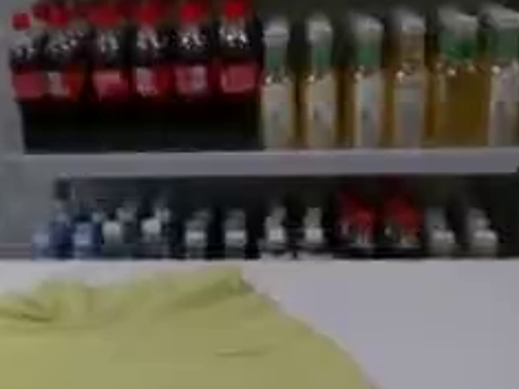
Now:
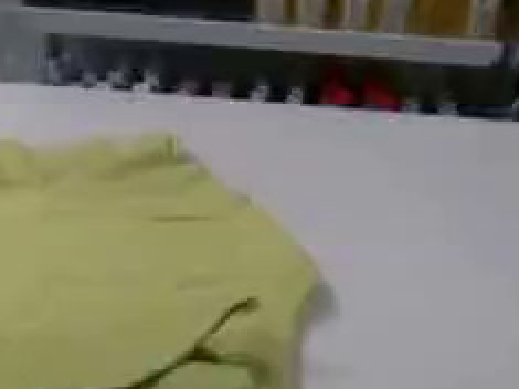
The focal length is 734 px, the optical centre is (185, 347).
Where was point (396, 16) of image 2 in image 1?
[410, 131]
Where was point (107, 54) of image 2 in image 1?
[114, 191]
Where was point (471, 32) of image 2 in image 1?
[492, 139]
